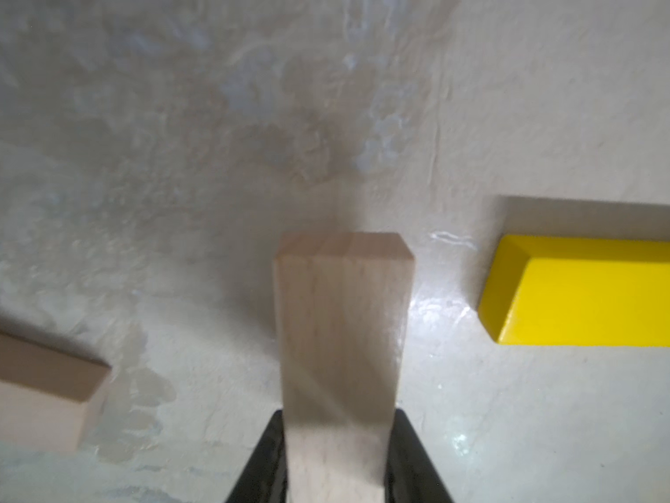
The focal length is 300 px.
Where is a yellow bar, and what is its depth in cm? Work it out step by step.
Location: (568, 290)
Edges: (627, 345), (629, 241)
Size in the image = √((629 - 627)² + (345 - 241)²) = 104 px
Physical size ≈ 3.1 cm
Depth = focal length · physical size / size in the image = 300 · 3.1 / 104 = 8.9 cm
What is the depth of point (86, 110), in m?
0.069
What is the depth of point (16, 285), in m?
0.088
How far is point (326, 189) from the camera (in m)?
0.080
